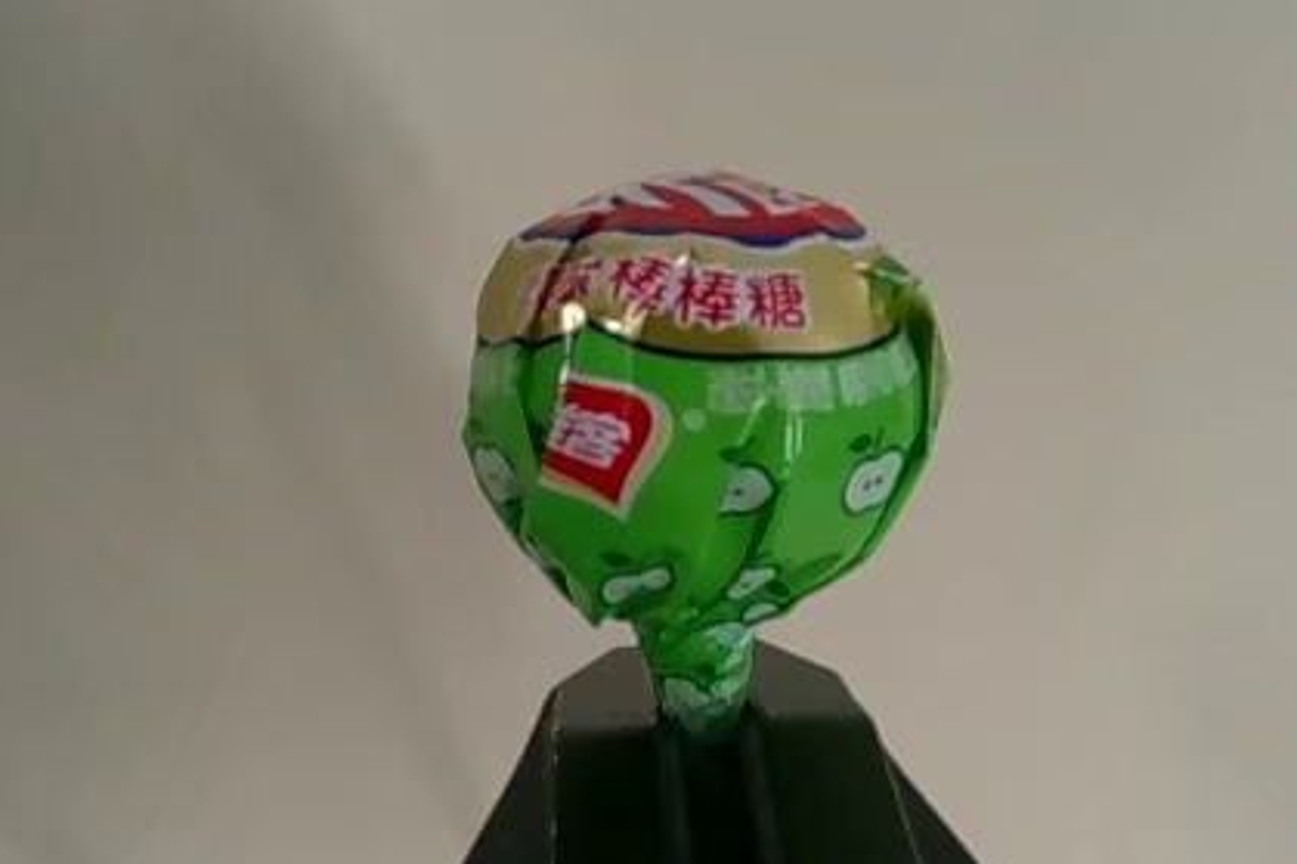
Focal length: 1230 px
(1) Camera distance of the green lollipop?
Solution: 6.9 cm
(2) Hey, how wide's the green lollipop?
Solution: 2.9 cm
